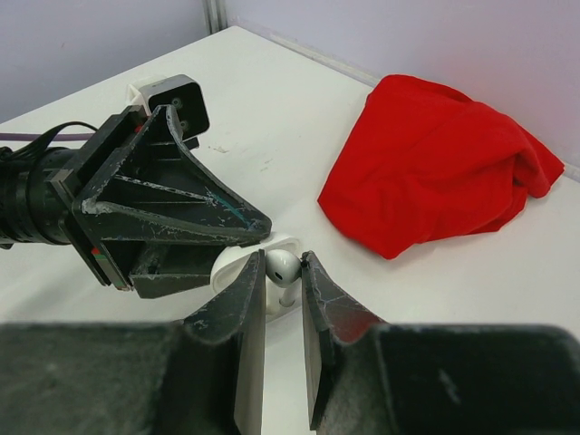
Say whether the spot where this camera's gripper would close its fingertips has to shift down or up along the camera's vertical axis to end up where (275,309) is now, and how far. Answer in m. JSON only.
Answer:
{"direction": "down", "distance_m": 0.023}

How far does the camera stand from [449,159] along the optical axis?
0.363m

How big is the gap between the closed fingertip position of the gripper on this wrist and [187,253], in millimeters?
63

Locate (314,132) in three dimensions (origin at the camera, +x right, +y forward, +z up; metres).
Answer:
(0.033, 0.489, 0.119)

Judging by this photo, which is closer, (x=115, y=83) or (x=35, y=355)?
(x=35, y=355)

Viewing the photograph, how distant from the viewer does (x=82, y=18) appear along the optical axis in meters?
0.543

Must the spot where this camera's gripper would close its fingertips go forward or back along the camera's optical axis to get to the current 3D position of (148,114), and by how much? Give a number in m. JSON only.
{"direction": "forward", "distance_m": 0.090}

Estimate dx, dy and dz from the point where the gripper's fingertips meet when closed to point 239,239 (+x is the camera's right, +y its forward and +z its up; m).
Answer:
(-0.021, 0.009, 0.007)

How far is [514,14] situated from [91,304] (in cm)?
52.6

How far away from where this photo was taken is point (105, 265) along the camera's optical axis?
0.179 m

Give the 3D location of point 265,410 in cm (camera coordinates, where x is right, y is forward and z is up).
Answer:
(-1.9, 27.3, -15.0)

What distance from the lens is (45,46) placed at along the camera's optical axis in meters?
0.528

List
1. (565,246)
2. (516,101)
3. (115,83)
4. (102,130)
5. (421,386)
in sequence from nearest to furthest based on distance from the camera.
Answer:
(421,386) → (102,130) → (565,246) → (516,101) → (115,83)

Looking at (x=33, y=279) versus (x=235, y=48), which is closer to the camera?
(x=33, y=279)

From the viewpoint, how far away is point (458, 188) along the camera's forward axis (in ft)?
1.158

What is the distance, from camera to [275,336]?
310 millimetres

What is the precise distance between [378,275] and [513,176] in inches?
7.35

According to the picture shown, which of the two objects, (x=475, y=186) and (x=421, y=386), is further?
(x=475, y=186)

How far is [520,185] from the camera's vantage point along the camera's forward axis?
0.386 meters

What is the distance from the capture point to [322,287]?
10.2 centimetres

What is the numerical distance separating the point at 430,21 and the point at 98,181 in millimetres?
452

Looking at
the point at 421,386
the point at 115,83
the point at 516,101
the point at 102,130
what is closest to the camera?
the point at 421,386

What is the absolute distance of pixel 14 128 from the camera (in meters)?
0.486

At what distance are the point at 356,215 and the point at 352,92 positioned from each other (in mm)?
264

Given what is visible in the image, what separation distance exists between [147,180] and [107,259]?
0.146 feet

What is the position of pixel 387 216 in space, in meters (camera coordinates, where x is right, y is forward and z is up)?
(0.099, 0.358, 0.003)

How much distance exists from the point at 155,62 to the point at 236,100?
18.7 cm
